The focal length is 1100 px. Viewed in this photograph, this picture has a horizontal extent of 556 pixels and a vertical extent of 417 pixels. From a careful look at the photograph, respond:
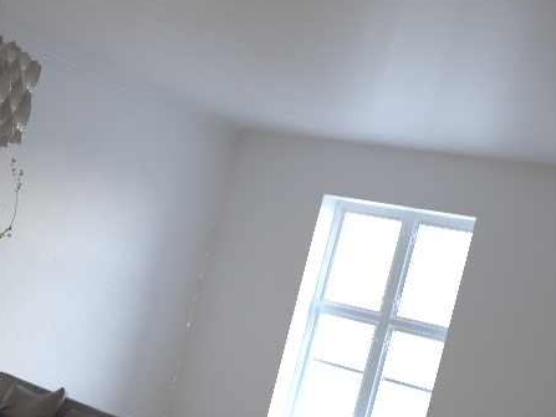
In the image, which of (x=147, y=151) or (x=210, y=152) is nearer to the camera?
(x=147, y=151)

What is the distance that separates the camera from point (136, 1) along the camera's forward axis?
5.51m

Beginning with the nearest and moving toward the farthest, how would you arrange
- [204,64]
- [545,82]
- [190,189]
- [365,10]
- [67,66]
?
[365,10] → [545,82] → [204,64] → [67,66] → [190,189]

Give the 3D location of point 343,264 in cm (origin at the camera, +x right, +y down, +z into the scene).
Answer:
(48, 41, 811)

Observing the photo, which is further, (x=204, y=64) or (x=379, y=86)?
(x=204, y=64)

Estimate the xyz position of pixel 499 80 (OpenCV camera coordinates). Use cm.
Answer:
(103, -60, 538)

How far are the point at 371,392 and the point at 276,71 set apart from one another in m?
2.56

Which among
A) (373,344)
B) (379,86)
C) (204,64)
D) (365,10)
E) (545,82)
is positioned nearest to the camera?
(365,10)

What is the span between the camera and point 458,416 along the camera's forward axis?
707 cm

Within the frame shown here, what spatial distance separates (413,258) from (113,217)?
6.93ft

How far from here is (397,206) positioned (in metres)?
7.70

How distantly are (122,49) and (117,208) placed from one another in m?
1.41

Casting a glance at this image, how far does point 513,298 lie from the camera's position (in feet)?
23.2

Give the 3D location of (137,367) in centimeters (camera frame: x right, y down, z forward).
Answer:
(-104, 118, 808)

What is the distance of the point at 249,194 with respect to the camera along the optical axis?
332 inches

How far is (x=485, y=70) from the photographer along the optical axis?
5.26 meters

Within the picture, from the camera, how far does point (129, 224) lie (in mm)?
7819

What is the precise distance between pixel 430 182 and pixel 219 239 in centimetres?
178

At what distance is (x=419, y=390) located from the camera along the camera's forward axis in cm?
753

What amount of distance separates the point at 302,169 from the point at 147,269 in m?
1.35

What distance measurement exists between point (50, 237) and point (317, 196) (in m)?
2.00

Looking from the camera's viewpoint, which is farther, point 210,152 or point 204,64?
point 210,152

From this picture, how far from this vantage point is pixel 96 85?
739 centimetres
